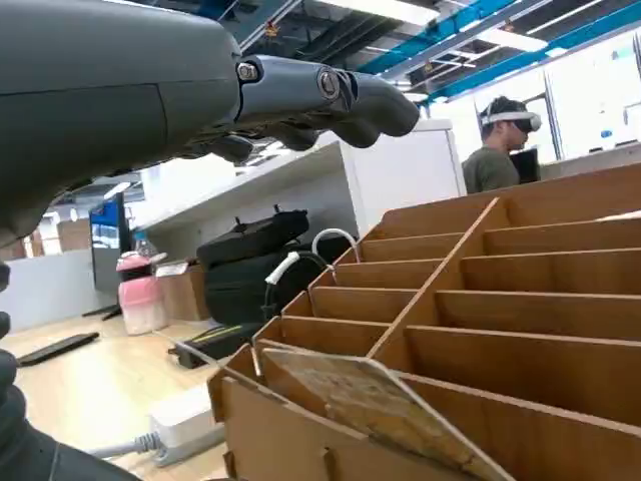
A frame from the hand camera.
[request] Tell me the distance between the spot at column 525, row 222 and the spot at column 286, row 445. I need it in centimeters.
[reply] The spot at column 525, row 222 and the spot at column 286, row 445 sit about 16.6 centimeters from each other.
